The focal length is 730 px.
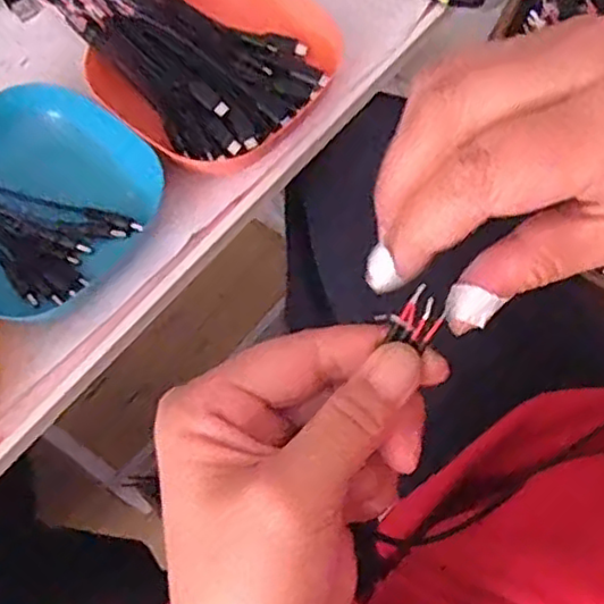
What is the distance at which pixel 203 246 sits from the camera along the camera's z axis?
1.528ft

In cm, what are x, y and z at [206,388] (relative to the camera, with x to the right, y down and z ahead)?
(-2.8, 2.6, 21.6)

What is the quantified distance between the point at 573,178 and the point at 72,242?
0.337 metres

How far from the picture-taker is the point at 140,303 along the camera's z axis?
0.457 metres

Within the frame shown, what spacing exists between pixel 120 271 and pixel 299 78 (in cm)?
16.1

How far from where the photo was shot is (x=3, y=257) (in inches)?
17.77

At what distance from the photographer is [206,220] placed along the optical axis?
466mm

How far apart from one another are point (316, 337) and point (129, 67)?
315 millimetres

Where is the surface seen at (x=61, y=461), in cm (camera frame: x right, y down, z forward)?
(-26.4, 18.0, 81.9)

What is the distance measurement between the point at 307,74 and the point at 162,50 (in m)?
0.087

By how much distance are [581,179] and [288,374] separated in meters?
0.099

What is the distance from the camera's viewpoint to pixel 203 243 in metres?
0.466

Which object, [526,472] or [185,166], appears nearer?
[526,472]

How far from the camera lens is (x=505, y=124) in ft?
0.648

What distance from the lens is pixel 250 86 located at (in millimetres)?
475

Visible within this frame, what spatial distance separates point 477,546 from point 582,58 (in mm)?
189

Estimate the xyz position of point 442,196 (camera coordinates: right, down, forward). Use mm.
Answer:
(38, -27, 202)

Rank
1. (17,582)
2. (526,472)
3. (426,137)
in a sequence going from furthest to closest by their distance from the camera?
(17,582) → (526,472) → (426,137)

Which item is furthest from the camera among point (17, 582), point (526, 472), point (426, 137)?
point (17, 582)

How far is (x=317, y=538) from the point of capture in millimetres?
194

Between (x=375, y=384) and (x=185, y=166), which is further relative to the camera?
(x=185, y=166)

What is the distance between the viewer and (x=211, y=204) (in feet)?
1.529
